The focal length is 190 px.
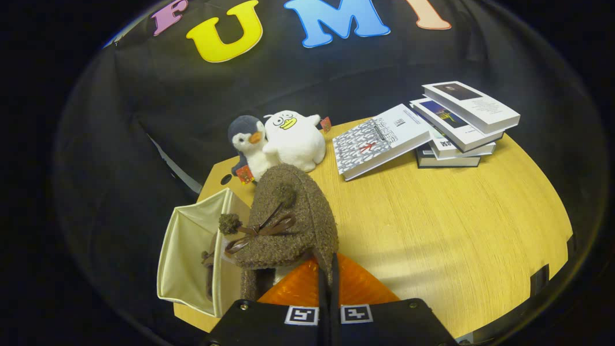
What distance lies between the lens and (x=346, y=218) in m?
0.393

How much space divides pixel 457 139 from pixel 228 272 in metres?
0.516

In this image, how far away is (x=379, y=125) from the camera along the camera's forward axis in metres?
0.472

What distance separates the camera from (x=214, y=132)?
80.7 cm

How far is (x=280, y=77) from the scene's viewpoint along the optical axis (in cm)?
65.4

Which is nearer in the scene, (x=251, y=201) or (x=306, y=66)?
(x=251, y=201)

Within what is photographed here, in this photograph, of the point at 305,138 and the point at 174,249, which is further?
the point at 305,138

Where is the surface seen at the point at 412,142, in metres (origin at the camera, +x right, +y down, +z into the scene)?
(0.231, -0.083, 0.373)

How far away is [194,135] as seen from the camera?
80.7cm

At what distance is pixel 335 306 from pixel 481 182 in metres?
0.449

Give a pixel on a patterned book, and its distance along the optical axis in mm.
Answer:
[378, 140], 437 mm

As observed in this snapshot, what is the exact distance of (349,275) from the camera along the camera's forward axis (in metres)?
0.099

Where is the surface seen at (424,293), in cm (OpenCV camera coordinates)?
(19.6, 23.8, 21.5)

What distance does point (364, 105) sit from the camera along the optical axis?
28.72 inches

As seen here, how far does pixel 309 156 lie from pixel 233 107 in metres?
0.476

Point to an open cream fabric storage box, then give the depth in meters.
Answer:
(185, 256), 0.339 meters

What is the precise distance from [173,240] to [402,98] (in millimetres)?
963

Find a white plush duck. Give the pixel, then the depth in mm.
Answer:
(294, 140), 490 mm

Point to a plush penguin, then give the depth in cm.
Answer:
[247,140], 46.6 cm

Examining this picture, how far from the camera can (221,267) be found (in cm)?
22.2

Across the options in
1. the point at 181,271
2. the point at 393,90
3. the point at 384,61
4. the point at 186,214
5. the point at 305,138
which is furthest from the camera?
the point at 393,90

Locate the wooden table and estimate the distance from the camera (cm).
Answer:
[451, 227], 27.5 cm

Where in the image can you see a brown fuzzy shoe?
(291, 221)
